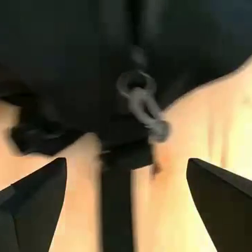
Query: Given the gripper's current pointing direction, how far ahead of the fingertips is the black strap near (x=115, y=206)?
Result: It's 1.5 in.
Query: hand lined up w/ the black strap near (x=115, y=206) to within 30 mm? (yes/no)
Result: no
